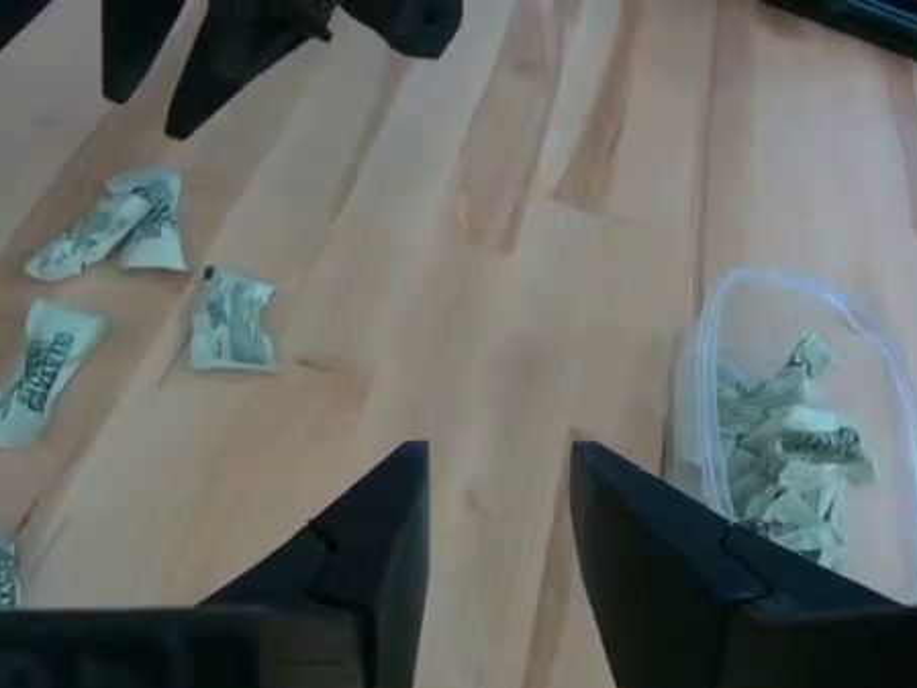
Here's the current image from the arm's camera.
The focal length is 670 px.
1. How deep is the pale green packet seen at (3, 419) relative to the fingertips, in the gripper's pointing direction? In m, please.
0.118
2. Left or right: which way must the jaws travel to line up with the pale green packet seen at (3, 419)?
left
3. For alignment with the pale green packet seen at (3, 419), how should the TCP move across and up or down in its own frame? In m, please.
0.171 to the left, 0.046 down
